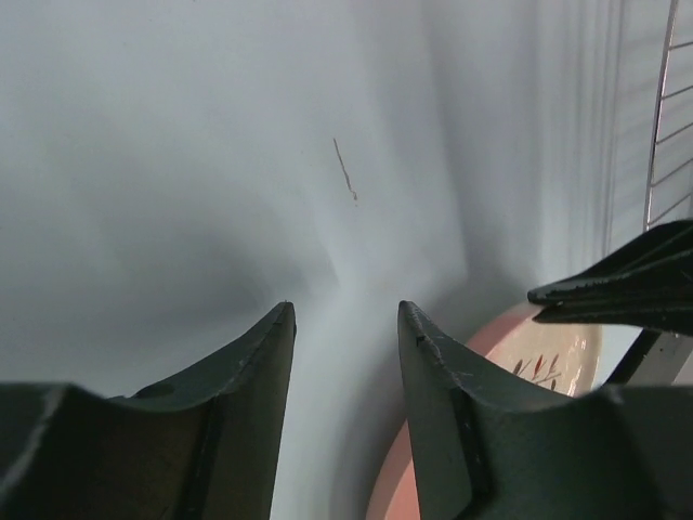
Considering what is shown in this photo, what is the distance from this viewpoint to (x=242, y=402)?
81mm

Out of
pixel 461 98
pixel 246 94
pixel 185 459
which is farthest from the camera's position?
pixel 461 98

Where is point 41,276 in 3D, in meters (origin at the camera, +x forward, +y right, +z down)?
(0.104, -0.077, 0.005)

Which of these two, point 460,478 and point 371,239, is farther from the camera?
point 371,239

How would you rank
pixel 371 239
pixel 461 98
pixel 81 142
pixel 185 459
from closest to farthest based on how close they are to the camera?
1. pixel 185 459
2. pixel 81 142
3. pixel 371 239
4. pixel 461 98

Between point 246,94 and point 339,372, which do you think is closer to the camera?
point 246,94

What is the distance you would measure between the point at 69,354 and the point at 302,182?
0.281ft

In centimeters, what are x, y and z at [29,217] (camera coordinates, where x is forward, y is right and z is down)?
(10.1, -7.7, -0.9)

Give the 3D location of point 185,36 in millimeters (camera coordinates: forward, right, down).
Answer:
(118, -46, -61)

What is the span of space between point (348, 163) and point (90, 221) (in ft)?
0.284

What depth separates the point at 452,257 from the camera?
21.2 cm

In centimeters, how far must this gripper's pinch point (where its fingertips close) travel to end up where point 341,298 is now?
1.8

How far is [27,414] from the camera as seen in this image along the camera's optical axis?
3.4cm

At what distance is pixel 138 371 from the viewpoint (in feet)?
0.406

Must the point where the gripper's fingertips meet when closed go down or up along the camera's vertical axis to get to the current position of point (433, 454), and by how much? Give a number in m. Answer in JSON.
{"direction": "down", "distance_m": 0.025}

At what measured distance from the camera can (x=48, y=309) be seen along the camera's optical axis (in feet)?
0.349

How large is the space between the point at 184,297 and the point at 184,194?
31 millimetres

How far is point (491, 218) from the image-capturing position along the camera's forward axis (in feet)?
0.744

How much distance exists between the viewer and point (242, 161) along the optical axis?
0.434 ft

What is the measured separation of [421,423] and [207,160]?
0.309ft

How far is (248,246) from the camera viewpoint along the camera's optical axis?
0.453 feet

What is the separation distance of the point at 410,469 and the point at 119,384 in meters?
0.124

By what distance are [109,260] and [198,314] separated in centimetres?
3.0

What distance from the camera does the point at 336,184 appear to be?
0.156 metres

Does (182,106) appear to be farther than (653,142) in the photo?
No

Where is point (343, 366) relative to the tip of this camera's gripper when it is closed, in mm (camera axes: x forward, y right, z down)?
(25, -1, 28)

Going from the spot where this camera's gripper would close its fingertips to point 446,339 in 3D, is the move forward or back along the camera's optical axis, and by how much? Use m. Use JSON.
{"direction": "back", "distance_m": 0.043}
